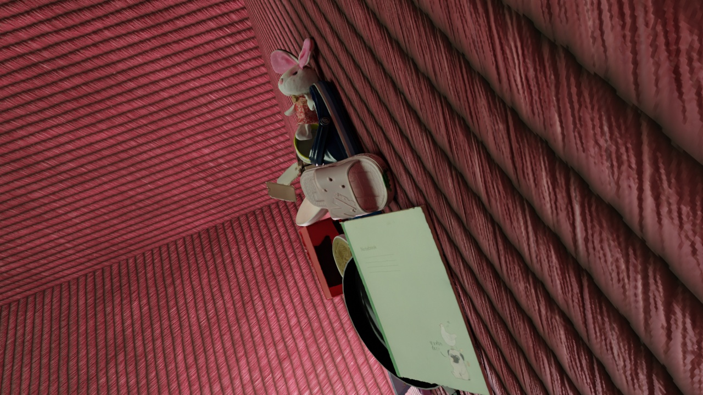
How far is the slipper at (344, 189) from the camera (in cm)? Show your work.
Opposite edges: (298, 212), (393, 188)
Physical size parallel to the image plane ≈ 16.0 cm
Size in pixels = √((393 - 298)² + (212 - 188)²) = 98 px
Focal length ≈ 500 px
Depth = focal length · physical size / size in pixels = 500 · 16.0 / 98 = 81.6 cm
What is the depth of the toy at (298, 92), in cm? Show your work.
Opposite edges: (291, 52), (302, 140)
Physical size parallel to the image plane ≈ 17.9 cm
Size in pixels = √((302 - 291)² + (140 - 52)²) = 89 px
Depth = focal length · physical size / size in pixels = 500 · 17.9 / 89 = 100.6 cm
